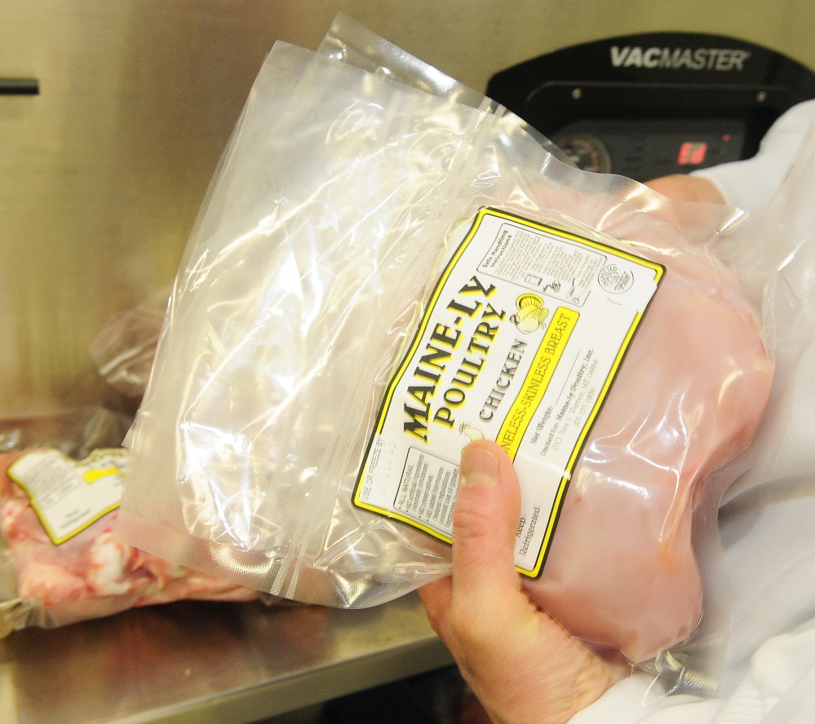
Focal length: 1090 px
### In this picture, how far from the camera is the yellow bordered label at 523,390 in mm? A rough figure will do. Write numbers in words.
Four hundred seventy-five millimetres.

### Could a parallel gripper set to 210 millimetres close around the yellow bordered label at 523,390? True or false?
True.

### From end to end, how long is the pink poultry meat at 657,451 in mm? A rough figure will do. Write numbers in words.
One hundred seventy-seven millimetres.

